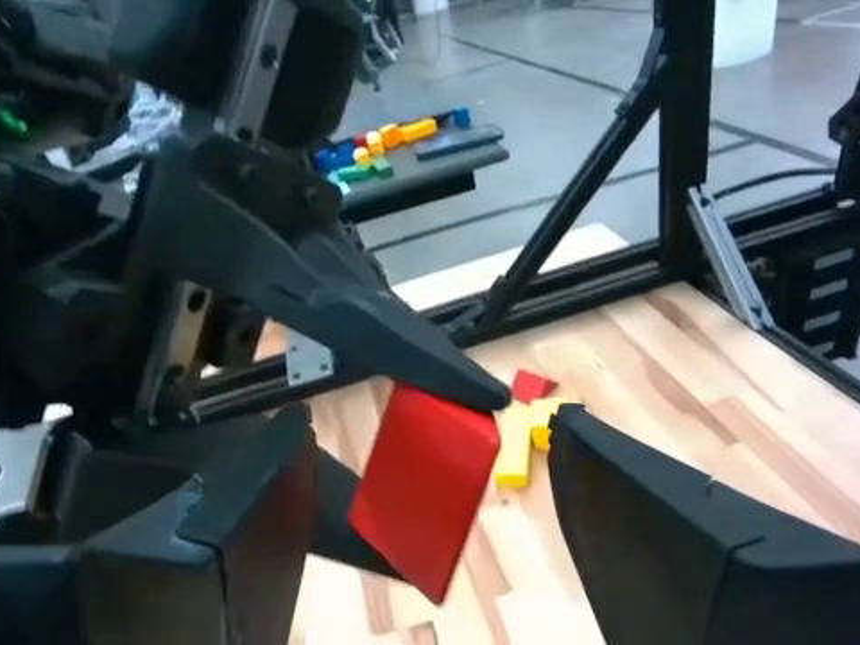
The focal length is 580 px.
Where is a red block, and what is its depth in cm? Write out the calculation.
Location: (425, 477)
Edge pixels: (394, 565), (452, 403)
Apparent size = √((452 - 394)² + (565 - 403)²) = 172 px
Real size ≈ 3.1 cm
Depth = focal length · real size / apparent size = 580 · 3.1 / 172 = 10.5 cm
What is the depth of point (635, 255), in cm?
65.5
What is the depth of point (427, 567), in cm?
9.7
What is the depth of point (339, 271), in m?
0.14
